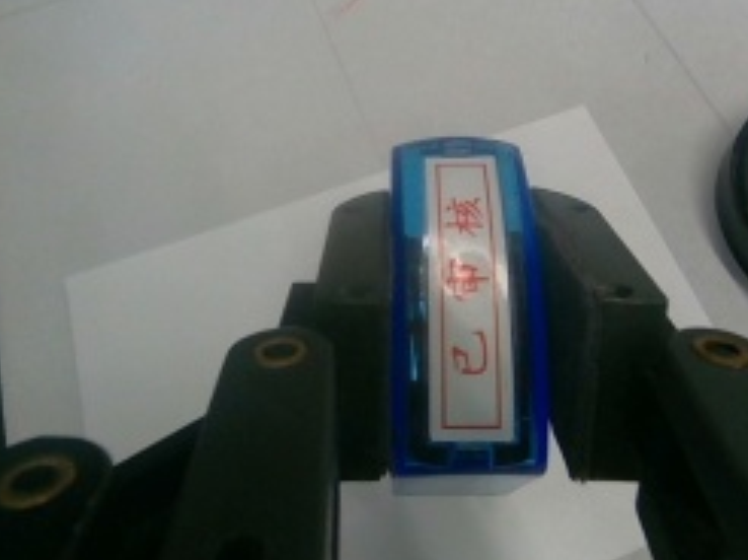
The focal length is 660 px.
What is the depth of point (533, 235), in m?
0.091
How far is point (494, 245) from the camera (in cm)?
9.0
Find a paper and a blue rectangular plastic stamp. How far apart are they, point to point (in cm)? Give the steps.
Paper: pixel (165, 305), depth ≈ 16.7 cm
Blue rectangular plastic stamp: pixel (469, 403), depth ≈ 8.3 cm
Offset across the image ≈ 6.8 cm
Depth offset = 16.7 − 8.3 = 8.4 cm
Distance = √(offset across the image² + depth offset²) = √(6.8² + 8.4²) = 10.8 cm
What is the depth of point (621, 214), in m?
0.172
